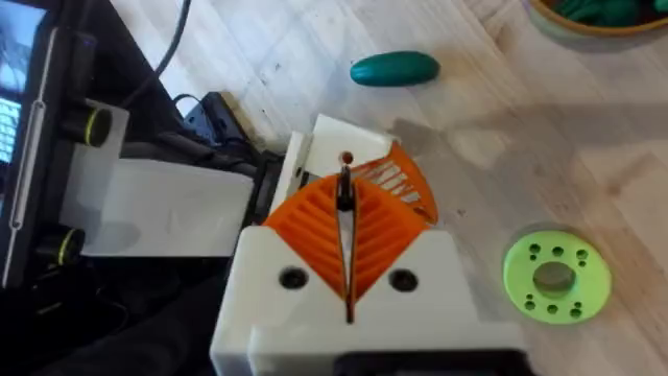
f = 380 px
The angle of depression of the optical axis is 65 degrees.
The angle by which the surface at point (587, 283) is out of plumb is 87 degrees.
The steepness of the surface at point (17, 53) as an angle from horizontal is 4 degrees.
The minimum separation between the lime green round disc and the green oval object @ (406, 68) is 18 centimeters.
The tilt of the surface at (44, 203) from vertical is 22 degrees.
